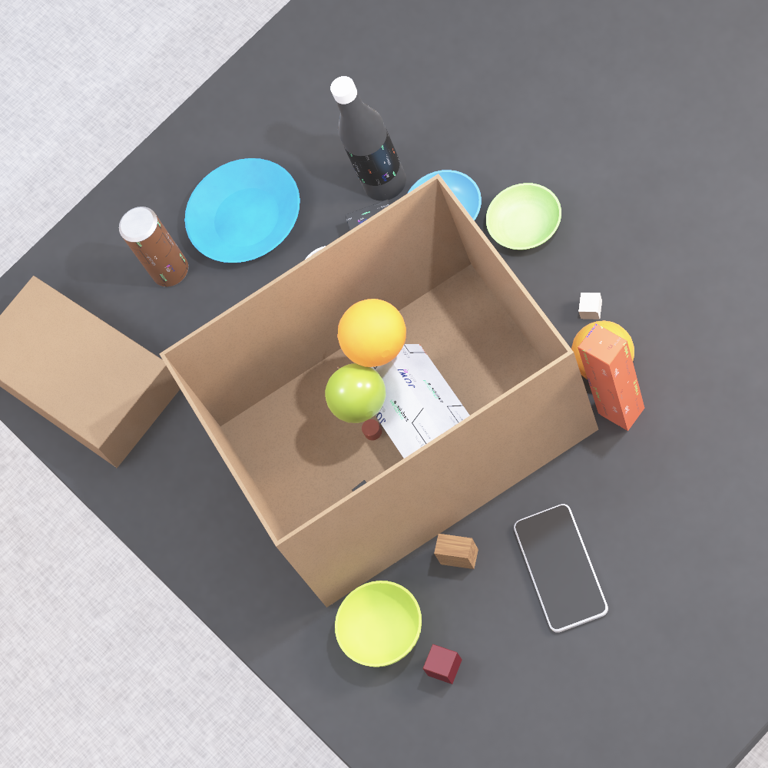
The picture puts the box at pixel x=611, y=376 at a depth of 6.9 ft.
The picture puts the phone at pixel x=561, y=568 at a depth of 7.1 ft.
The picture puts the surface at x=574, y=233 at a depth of 7.8 ft.
